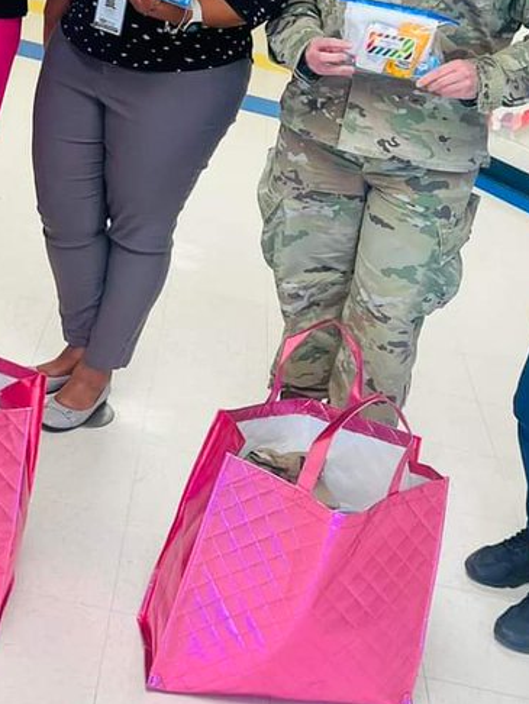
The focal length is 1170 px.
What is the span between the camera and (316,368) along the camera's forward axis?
2.42 meters

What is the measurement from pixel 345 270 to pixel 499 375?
1248mm

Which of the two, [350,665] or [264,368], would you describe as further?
[264,368]

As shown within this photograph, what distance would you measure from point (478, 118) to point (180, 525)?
0.89 m

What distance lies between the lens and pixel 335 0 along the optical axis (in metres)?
2.04

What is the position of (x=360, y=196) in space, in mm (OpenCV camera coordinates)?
(181, -295, 2209)

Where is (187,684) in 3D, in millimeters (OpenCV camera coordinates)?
(-120, 505, 1930)

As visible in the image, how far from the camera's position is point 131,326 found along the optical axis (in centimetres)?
243

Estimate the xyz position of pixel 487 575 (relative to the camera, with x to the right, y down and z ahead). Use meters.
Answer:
(0.44, 0.43, 2.42)

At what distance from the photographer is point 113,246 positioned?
238 cm

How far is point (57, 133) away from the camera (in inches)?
88.3

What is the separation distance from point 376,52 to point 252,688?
1032 millimetres

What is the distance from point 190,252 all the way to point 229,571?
6.39 ft

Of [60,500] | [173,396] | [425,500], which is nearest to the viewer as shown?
[425,500]

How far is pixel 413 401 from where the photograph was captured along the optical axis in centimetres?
315

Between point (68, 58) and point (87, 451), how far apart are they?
83 cm

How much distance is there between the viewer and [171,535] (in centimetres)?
203

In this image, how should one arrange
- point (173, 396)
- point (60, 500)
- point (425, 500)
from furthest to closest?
point (173, 396)
point (60, 500)
point (425, 500)

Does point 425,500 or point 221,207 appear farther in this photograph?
point 221,207

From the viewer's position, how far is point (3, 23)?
2.17 metres

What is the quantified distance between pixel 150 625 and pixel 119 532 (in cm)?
32

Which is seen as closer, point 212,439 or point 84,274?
point 212,439

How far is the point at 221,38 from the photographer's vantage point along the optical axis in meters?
2.13
